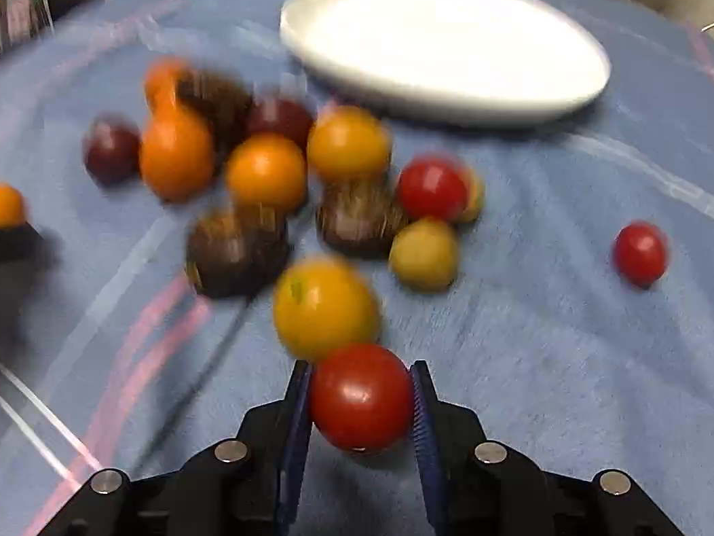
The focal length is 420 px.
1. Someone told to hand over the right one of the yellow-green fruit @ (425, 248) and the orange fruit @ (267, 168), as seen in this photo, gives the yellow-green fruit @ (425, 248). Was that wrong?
no
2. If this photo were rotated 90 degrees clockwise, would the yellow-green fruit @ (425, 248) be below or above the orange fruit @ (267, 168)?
below
